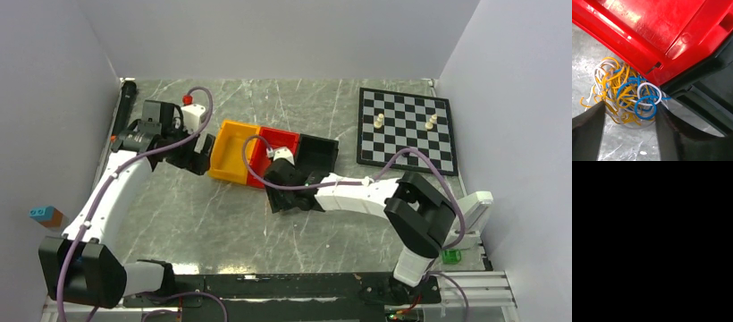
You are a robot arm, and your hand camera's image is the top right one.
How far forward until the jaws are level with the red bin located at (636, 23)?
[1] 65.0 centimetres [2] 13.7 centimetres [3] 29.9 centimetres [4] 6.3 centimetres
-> 4
